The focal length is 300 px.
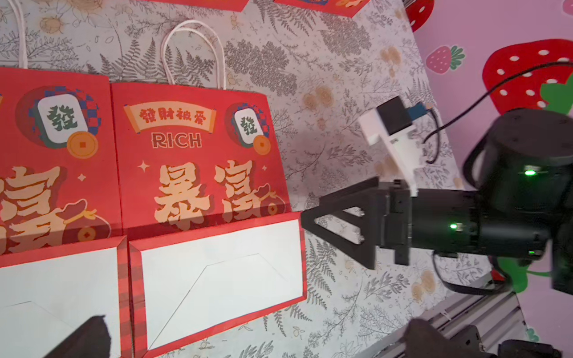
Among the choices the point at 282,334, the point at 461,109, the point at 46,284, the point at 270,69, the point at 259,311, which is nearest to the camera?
the point at 46,284

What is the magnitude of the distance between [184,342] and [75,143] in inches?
8.36

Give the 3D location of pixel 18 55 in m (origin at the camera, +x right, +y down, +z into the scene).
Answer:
(-0.265, -0.115, 0.270)

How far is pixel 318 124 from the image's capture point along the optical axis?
1.585 feet

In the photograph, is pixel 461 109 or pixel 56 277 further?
pixel 461 109

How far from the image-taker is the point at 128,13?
34.3 centimetres

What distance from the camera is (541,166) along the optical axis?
0.743ft

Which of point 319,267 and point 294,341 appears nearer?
point 294,341

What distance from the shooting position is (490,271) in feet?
2.217

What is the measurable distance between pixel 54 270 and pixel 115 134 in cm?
13.2

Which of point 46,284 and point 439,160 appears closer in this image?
point 46,284

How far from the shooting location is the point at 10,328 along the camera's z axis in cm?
21.9

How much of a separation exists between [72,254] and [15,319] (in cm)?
5.4

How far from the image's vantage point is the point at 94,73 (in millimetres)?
307

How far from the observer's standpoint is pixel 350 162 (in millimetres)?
506

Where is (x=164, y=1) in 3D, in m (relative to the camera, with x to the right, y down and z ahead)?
(-0.162, -0.221, 0.371)

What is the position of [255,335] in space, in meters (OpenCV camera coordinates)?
(-0.037, 0.167, 0.351)

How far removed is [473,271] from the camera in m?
0.636

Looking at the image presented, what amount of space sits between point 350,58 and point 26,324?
578mm

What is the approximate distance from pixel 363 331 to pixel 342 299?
2.10 inches

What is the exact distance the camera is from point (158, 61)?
1.159 feet

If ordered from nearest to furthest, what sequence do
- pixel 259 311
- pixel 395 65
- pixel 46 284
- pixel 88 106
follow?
pixel 46 284 < pixel 88 106 < pixel 259 311 < pixel 395 65

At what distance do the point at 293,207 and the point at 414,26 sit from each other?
676 mm
